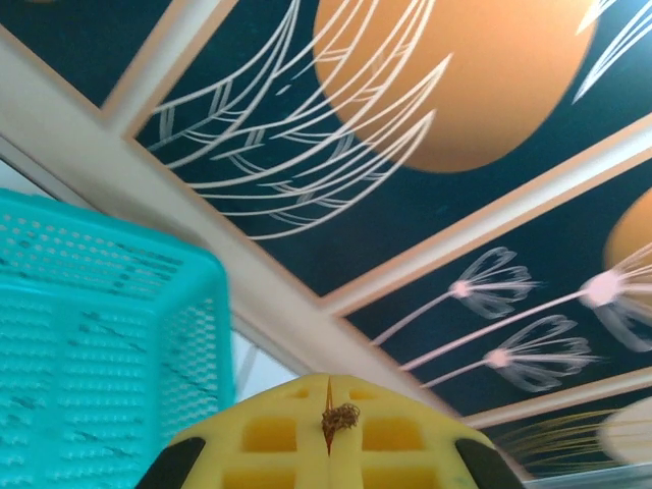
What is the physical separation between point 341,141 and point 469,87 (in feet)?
0.42

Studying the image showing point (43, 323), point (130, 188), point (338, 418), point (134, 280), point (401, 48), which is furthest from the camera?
point (130, 188)

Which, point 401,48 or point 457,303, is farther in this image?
point 457,303

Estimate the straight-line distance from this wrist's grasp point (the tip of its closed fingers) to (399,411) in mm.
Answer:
25

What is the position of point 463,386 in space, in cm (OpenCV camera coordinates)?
(21.8, 22.0, 63.0)

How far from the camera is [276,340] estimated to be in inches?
24.34

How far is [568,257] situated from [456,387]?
0.29 metres

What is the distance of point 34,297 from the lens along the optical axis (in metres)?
0.40

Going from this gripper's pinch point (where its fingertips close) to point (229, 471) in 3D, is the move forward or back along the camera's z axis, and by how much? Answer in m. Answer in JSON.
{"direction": "back", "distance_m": 0.035}

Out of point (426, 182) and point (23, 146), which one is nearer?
point (426, 182)

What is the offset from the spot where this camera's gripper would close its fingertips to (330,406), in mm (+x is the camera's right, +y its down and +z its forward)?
(0, -5, -20)

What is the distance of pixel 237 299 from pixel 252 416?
525mm

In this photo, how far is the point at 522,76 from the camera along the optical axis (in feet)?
1.14

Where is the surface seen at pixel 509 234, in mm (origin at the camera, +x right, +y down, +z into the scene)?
(207, -13, 447)

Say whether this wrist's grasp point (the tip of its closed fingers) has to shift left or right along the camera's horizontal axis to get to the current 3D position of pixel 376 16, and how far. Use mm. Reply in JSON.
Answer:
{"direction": "right", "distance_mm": 43}

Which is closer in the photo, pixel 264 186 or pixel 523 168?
pixel 523 168

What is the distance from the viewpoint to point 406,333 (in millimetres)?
575

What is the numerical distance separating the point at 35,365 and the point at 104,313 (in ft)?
0.28

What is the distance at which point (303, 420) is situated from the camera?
7.0 centimetres

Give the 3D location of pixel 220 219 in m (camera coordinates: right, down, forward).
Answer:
(-0.128, -0.034, 0.500)

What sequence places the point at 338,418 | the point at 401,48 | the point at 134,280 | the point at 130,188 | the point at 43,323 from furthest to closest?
the point at 130,188, the point at 134,280, the point at 43,323, the point at 401,48, the point at 338,418

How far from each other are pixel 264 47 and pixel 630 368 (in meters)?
0.61

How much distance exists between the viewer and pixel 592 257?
0.45 meters

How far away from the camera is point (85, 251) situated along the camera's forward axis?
1.293 ft

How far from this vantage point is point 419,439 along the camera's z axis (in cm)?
6.8

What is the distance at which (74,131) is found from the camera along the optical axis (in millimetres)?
455

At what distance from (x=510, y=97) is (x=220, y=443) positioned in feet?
1.26
